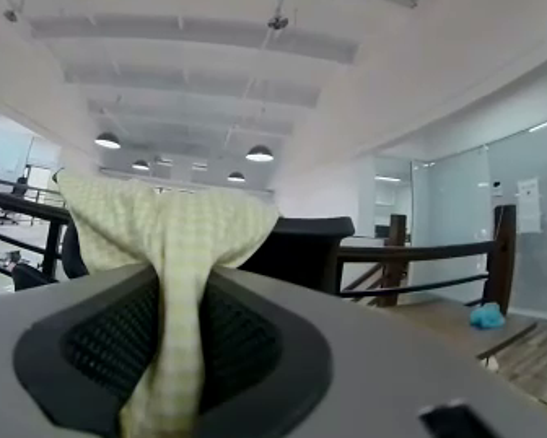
Pixel (246, 144) appears at a camera distance of 616 cm.
Out of pixel (77, 78) and pixel (121, 127), the one further from the camera is pixel (121, 127).
From the lens, pixel (31, 0) is about 132 cm away.
